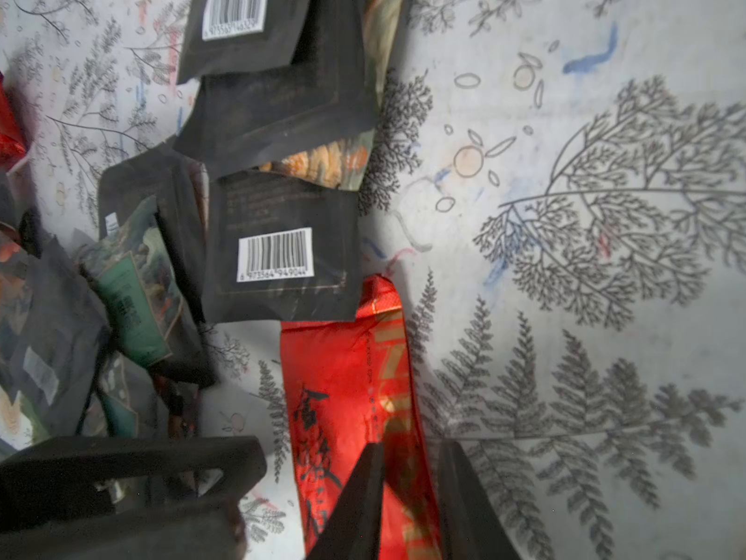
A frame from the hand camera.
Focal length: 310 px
[request] Would moving the gripper to the right take it away from the barcode at pixel <282, 252>? Return JSON.
[reply] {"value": true}
[request] Which way in the frame, right or left, does the long red foil tea bag at pixel <350, 387> need to be nudged to align with the gripper? Return JSON.
[reply] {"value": "right"}
[request] Does pushing the gripper 27 mm ahead make its fingertips overshoot the barcode at pixel <282, 252>? Return JSON.
[reply] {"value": false}
